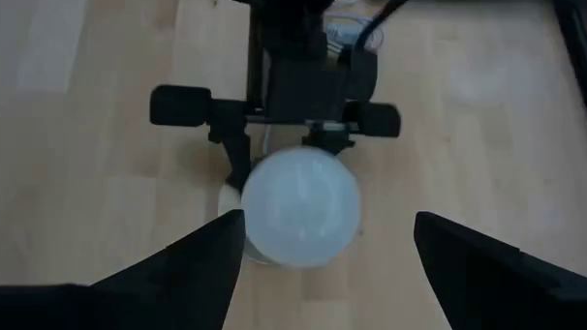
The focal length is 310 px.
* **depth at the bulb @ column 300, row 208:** 0.15 meters
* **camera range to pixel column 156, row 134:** 0.29 meters
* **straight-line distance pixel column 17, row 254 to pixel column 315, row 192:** 0.25 meters
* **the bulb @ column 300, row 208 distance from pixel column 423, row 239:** 0.07 meters
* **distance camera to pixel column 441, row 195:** 0.33 meters
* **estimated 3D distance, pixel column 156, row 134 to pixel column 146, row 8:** 0.14 meters
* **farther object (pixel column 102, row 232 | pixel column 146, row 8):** pixel column 146, row 8
